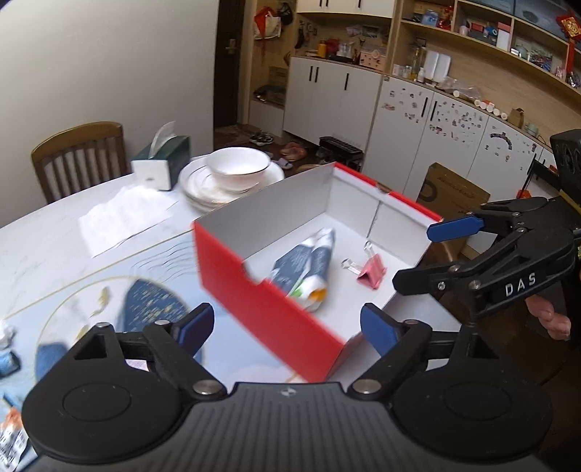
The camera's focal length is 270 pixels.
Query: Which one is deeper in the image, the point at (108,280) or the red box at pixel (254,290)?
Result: That would be the point at (108,280).
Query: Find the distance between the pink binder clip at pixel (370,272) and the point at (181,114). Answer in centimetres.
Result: About 123.1 centimetres apart.
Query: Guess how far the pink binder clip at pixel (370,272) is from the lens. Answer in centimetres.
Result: It's about 38.1 centimetres away.
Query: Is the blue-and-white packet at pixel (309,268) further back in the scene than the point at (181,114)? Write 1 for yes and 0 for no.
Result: 0
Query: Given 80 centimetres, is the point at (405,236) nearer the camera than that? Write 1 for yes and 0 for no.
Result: 1
